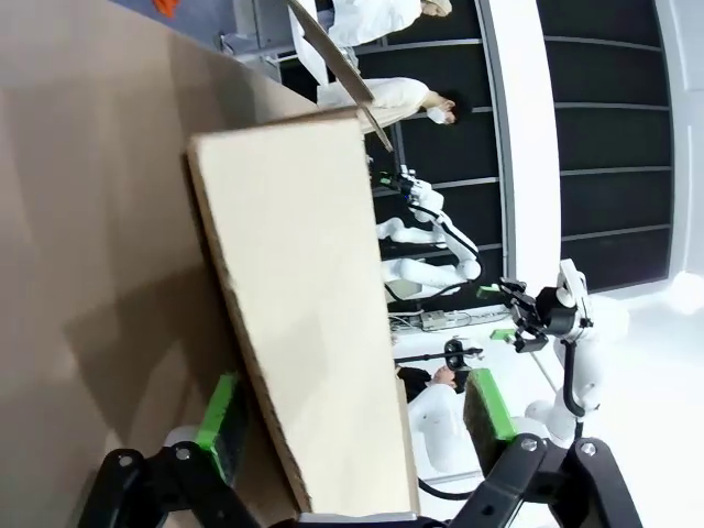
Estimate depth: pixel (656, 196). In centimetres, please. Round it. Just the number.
434
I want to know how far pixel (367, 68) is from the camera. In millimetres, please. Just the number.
4103
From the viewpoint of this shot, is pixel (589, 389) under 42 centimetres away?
No.
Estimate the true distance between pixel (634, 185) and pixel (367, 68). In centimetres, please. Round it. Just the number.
377
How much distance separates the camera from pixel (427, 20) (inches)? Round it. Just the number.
151
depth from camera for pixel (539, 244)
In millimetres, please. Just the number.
4704
